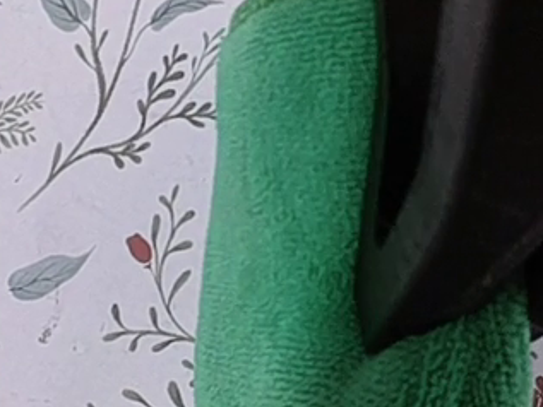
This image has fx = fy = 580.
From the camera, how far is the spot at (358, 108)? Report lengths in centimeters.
7.8 centimeters
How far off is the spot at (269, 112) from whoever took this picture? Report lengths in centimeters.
8.8 centimeters
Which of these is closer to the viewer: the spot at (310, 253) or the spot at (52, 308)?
the spot at (310, 253)
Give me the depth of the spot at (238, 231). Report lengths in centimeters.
9.4 centimeters
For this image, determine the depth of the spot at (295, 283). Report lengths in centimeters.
8.1 centimeters
